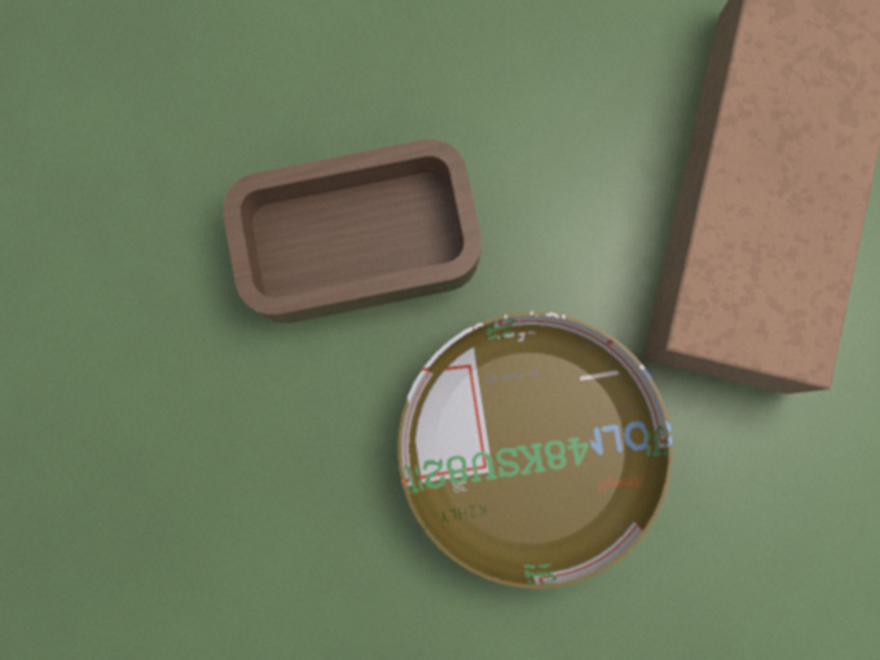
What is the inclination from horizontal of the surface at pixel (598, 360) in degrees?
44
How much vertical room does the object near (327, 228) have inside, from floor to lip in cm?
2
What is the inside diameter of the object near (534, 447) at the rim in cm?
9
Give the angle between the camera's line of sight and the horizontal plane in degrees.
84
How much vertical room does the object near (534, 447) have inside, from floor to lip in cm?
2
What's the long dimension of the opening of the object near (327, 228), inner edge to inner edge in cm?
8
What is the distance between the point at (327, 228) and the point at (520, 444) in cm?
11
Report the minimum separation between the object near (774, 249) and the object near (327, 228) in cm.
7
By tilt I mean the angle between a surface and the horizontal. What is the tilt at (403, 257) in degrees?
0
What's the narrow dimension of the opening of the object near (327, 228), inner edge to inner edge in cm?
4
